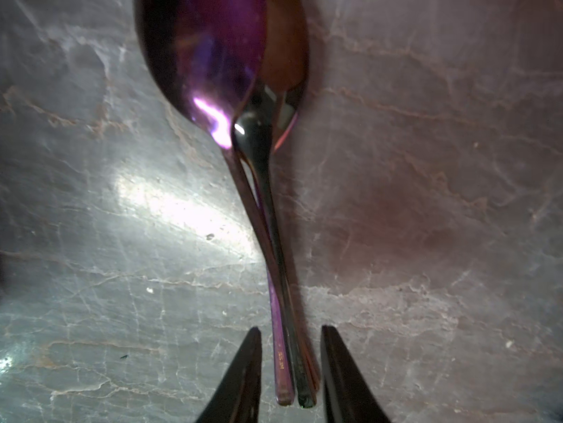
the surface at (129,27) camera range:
7.8 centimetres
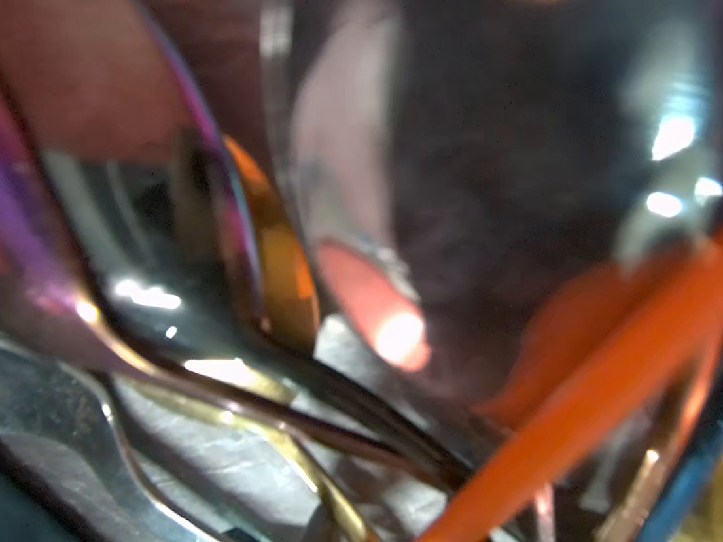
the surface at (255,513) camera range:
10.8 centimetres
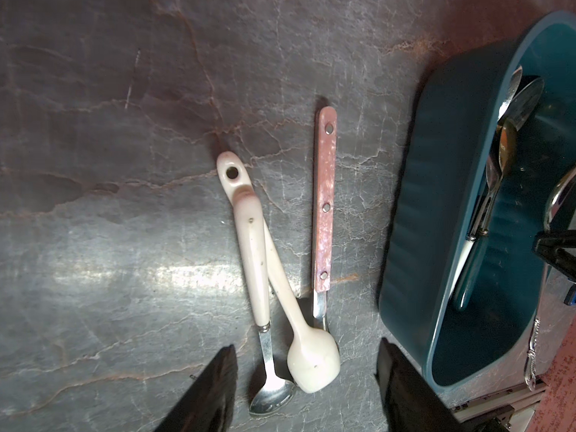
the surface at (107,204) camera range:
12.7 centimetres
